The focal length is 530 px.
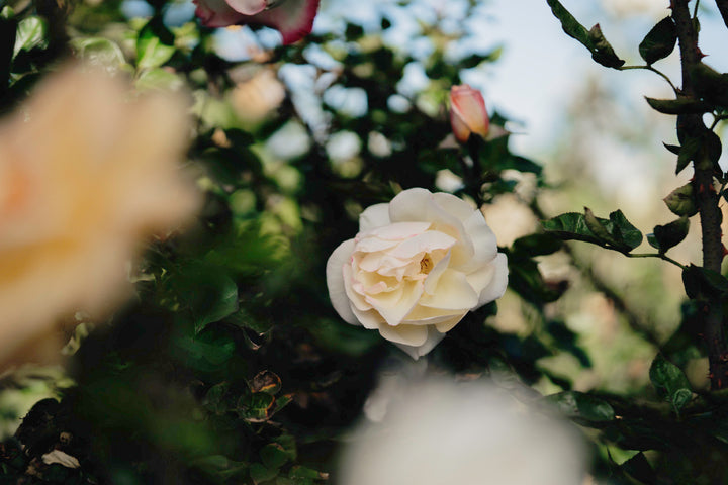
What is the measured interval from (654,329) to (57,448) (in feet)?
2.91

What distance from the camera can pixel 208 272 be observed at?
0.39 m

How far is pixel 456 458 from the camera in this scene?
0.45 m

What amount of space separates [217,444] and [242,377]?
0.05 m

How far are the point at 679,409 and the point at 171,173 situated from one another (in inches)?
16.4

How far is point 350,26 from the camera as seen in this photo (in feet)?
2.44

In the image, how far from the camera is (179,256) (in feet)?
1.41

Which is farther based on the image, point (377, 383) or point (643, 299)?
point (643, 299)

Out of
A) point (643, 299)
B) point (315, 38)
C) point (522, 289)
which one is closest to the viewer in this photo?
point (522, 289)

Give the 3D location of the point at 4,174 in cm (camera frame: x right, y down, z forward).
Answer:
(-21, -4, 32)

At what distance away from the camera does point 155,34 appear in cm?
52

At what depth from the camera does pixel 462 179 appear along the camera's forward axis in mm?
569

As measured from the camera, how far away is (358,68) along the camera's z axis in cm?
77

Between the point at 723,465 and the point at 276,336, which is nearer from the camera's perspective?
the point at 723,465

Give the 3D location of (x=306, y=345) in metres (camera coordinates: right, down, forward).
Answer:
(-0.06, 0.10, 0.54)

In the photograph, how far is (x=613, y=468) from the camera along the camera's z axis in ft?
1.32

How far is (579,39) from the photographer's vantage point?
0.36m

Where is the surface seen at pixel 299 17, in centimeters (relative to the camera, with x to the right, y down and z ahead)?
(-5, -19, 45)

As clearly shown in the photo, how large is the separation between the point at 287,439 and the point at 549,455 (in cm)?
23

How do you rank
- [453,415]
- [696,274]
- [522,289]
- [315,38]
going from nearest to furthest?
[696,274] → [453,415] → [522,289] → [315,38]

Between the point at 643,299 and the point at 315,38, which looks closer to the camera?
the point at 315,38

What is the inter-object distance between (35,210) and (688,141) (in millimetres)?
417

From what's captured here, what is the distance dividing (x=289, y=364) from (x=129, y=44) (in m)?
0.41
